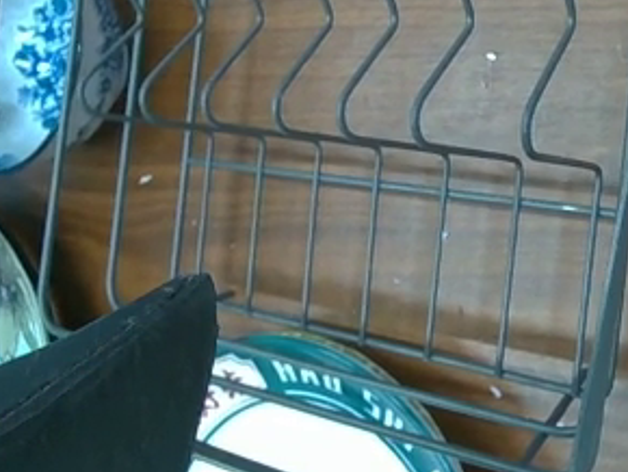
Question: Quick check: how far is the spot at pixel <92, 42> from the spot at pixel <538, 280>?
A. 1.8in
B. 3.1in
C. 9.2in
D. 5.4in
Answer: C.

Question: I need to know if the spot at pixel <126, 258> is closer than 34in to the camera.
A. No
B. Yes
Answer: B.

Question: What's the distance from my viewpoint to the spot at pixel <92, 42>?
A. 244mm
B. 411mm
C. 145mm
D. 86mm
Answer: B.

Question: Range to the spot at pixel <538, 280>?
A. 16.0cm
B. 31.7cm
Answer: B.

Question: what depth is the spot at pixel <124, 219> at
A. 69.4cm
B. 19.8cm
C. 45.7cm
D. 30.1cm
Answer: C.

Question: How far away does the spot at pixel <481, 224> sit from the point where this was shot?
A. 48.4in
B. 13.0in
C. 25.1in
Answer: B.

